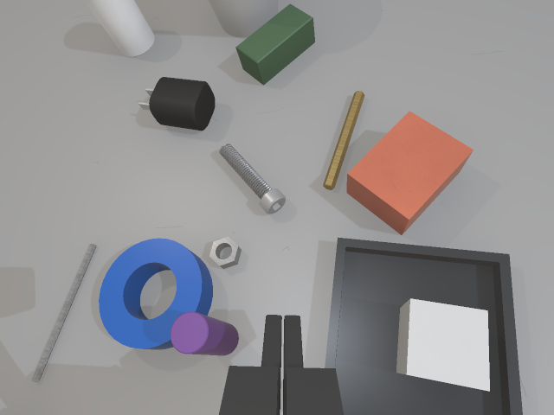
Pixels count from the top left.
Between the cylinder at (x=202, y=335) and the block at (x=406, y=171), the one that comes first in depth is the cylinder.
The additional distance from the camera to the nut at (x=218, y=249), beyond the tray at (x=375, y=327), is 30 millimetres.
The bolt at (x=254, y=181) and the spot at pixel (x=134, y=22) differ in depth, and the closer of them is the bolt at (x=254, y=181).
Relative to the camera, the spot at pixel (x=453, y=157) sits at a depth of 197 millimetres.
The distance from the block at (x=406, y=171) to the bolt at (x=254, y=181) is 91 millimetres.
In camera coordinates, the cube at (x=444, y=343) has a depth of 155 millimetres.
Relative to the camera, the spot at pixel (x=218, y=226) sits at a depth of 233 millimetres.
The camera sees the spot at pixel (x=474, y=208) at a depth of 210 millimetres.
